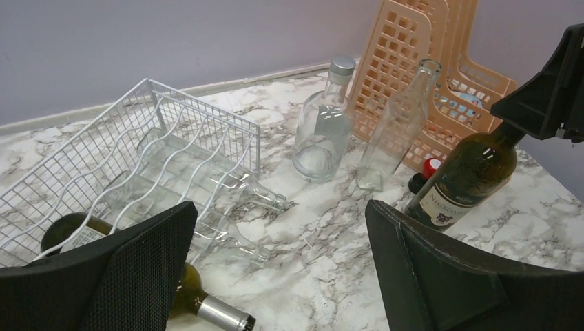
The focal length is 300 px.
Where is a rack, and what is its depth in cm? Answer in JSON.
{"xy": [203, 127], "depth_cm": 61.4}
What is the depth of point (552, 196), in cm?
61.1
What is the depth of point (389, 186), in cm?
57.8
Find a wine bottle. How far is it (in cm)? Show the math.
Position in the image: (477, 168)
Edge pixels: (447, 158), (490, 194)
Size in the image = sqrt((490 - 447)^2 + (194 - 158)^2) = 56 px
Physical size ≈ 7.1 cm
Depth = focal length * physical size / size in the image = 300 * 7.1 / 56 = 38.0 cm
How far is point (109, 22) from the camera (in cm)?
51.2
